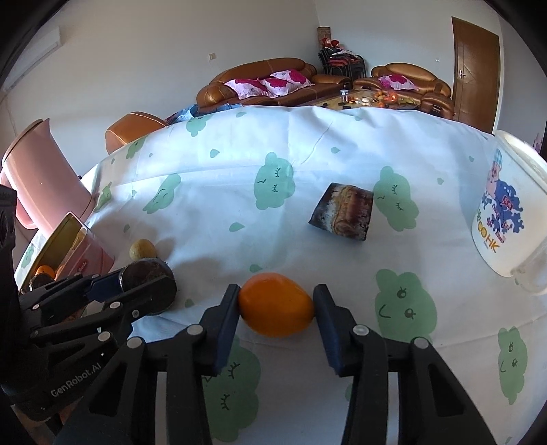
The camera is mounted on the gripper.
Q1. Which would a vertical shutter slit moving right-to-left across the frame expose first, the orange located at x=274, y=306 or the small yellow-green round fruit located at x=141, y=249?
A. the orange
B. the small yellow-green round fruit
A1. A. the orange

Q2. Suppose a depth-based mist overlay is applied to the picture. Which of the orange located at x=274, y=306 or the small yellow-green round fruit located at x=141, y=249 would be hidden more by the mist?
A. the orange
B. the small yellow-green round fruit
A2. B. the small yellow-green round fruit

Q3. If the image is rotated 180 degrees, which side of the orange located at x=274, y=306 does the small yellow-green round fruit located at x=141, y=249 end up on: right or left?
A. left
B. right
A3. B. right

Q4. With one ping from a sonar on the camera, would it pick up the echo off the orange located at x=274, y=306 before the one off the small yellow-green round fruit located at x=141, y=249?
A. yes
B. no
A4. A. yes

